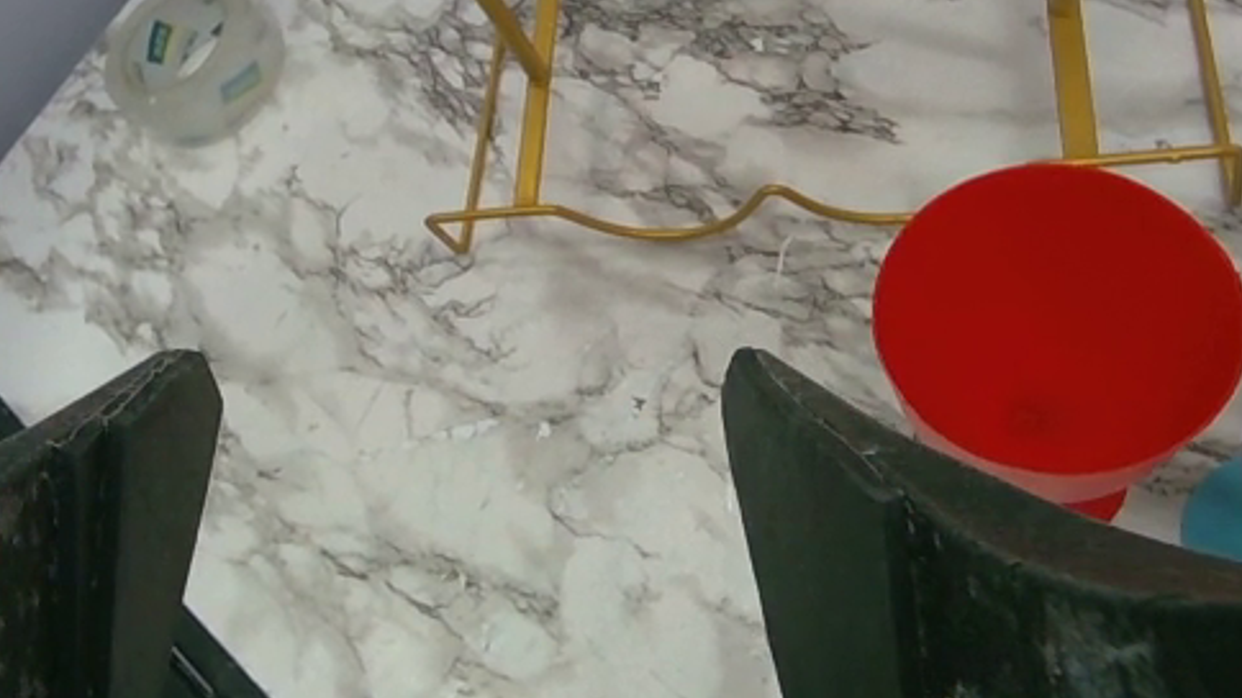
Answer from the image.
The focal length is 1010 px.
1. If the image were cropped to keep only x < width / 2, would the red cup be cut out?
Yes
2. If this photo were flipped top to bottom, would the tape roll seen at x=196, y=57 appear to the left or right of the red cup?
Left
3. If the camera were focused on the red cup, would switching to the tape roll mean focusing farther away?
Yes
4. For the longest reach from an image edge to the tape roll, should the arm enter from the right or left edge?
Right
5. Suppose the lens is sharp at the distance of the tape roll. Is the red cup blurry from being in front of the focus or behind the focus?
In front of the focus
